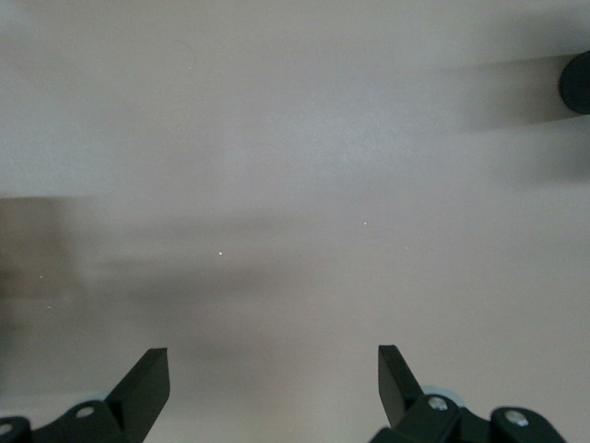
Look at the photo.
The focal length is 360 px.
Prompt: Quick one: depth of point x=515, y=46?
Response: approximately 21.7 inches

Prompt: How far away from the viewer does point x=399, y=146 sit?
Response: approximately 22.6 inches

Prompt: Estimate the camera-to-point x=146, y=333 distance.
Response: approximately 24.4 inches

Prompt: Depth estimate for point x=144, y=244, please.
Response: approximately 23.6 inches

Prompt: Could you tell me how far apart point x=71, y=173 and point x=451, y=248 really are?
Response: approximately 25.3 inches

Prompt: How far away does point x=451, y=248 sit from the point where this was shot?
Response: approximately 23.5 inches

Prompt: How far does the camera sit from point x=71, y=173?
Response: approximately 22.9 inches

